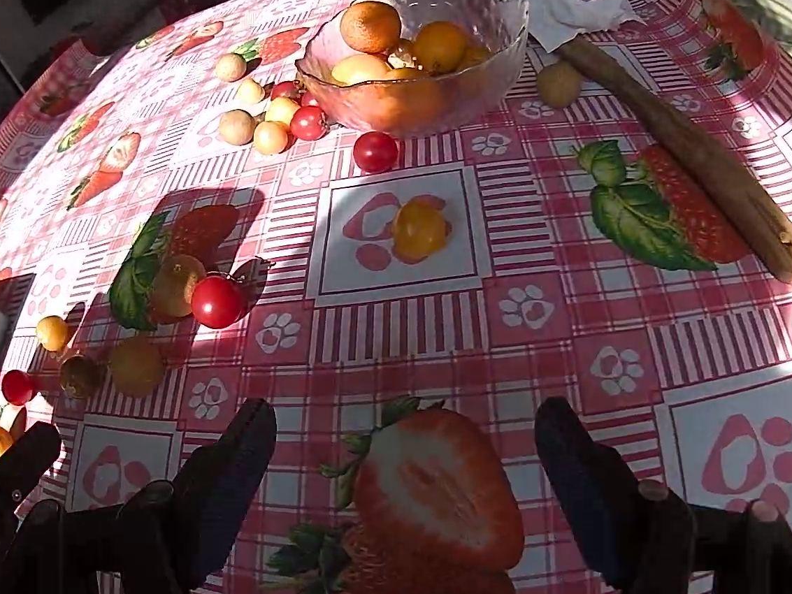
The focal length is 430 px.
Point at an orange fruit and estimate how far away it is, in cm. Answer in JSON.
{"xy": [370, 26], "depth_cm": 20.9}
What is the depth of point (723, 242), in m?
0.15
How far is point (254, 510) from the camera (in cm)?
13.0
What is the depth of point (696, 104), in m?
0.19
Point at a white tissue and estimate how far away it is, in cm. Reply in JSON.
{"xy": [560, 13], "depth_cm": 22.9}
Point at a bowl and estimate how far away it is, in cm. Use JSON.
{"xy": [428, 105], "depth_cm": 18.0}
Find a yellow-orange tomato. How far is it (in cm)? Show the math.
Position in the image: (420, 224)
Opposite edges: (419, 201), (419, 259)
Size in pixels = 259 - 201 = 58 px
Real size ≈ 2.3 cm
Depth = focal length · real size / size in pixels = 430 · 2.3 / 58 = 17.1 cm
